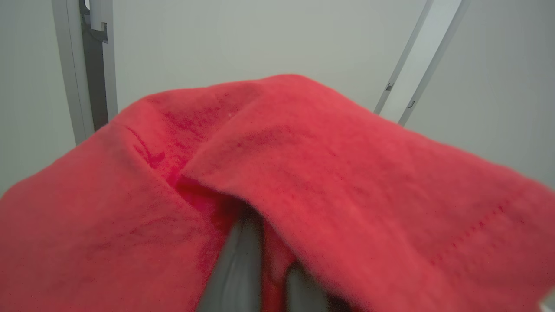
Is the point at (98, 16) less than 810 millimeters from the camera? (yes/no) -> Yes.
Quick one: depth of the point at (136, 21) in mm? No need to be exact. -> I'd estimate 382 millimeters.
What is the distance between the camera and the point at (301, 15) in mm? No need to be exact. -> Roughly 591 millimeters from the viewpoint.
depth check: the point at (73, 95) beyond the point at (236, 66)? (yes/no) -> No.
Give me the range from the camera to the point at (68, 89). In mm, please. No need to be exact. -> Roughly 371 millimeters from the viewpoint.
Depth estimate for the point at (169, 45), please. In mm, please. No need to be exact. -> Somewhere near 437 millimeters.
